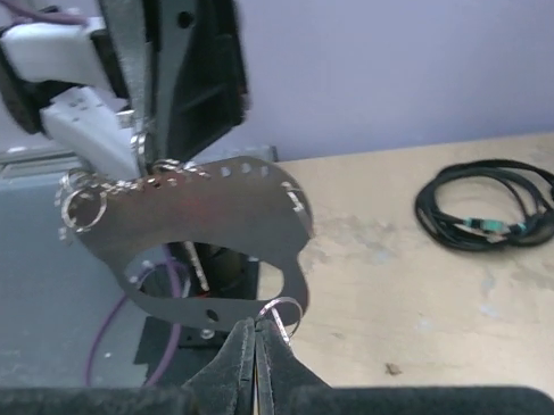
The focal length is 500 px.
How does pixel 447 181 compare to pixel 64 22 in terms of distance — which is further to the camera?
pixel 447 181

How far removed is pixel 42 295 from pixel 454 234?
1.731 feet

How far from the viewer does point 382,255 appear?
23.87 inches

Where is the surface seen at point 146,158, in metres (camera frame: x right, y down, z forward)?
(-0.058, -0.021, 0.216)

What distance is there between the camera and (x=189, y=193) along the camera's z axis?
201 millimetres

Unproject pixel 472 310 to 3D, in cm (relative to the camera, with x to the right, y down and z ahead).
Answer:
(20.6, 10.9, 52.2)

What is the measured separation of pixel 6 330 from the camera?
59.7cm

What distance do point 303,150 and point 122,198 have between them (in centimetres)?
61.2

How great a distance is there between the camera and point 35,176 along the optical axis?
884 mm

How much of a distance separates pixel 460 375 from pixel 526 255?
0.18m

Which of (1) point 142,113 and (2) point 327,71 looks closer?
(1) point 142,113

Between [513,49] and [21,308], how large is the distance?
75.4cm

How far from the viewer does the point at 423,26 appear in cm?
68.9

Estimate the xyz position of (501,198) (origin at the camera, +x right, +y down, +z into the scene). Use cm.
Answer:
(29.1, -1.2, 65.0)

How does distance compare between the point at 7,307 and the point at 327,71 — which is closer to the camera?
the point at 7,307

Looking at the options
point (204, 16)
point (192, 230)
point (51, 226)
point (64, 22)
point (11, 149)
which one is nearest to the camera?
point (192, 230)

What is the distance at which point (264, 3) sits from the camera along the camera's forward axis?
2.230 feet

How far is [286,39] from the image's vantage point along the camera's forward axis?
2.319ft

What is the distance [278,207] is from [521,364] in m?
0.39

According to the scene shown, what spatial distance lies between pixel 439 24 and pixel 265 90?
0.854 ft

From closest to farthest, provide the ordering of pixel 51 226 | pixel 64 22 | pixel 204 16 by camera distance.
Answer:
pixel 204 16
pixel 64 22
pixel 51 226

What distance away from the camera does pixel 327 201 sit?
704 mm

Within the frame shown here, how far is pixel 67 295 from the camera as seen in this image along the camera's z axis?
2.064 ft
